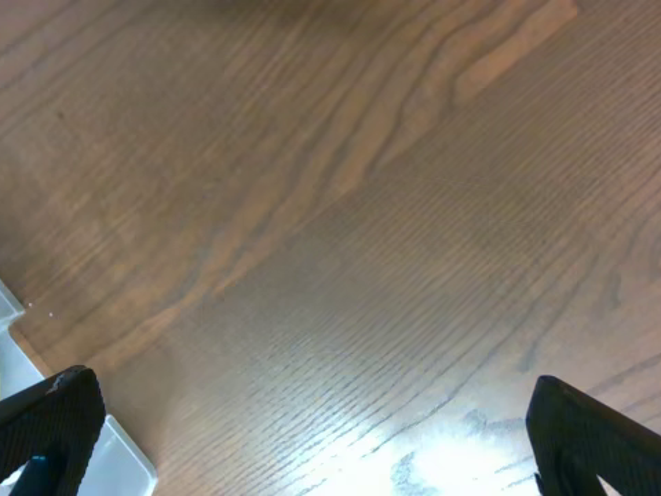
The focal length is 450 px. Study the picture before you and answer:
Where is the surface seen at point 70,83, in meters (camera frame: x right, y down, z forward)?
(-0.191, -0.121, 0.316)

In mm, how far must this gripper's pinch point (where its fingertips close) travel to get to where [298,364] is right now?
240

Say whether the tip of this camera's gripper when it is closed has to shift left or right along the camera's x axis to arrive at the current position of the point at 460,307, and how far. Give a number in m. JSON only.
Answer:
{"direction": "right", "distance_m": 0.097}

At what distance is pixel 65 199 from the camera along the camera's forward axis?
323 millimetres

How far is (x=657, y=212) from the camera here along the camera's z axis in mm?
315

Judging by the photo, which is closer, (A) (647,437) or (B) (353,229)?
(A) (647,437)

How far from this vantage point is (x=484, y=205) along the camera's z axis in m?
0.317

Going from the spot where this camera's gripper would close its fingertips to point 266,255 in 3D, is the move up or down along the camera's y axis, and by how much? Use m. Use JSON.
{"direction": "up", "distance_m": 0.029}

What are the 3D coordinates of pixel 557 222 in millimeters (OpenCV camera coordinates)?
(157, -18, 317)

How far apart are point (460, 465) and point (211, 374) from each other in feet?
0.641

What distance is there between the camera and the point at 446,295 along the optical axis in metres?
0.322

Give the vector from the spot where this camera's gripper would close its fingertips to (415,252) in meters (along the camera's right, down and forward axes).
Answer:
(0.064, -0.031, 0.226)

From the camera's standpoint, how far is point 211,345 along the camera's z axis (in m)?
0.329

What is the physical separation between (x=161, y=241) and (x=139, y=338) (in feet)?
0.247

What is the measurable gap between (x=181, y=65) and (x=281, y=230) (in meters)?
0.139

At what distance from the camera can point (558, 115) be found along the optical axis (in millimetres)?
311

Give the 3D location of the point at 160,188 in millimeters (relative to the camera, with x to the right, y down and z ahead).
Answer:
(-125, -44, 321)

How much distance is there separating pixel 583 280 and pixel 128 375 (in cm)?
33.8

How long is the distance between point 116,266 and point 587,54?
364mm

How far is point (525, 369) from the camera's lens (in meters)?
0.325

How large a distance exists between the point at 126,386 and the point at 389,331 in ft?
0.667

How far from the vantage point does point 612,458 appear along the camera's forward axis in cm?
7.2

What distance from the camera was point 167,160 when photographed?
0.319m

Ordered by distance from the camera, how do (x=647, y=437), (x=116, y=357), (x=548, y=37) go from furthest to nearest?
(x=116, y=357) → (x=548, y=37) → (x=647, y=437)

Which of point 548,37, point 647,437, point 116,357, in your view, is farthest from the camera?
point 116,357

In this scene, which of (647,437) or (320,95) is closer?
(647,437)
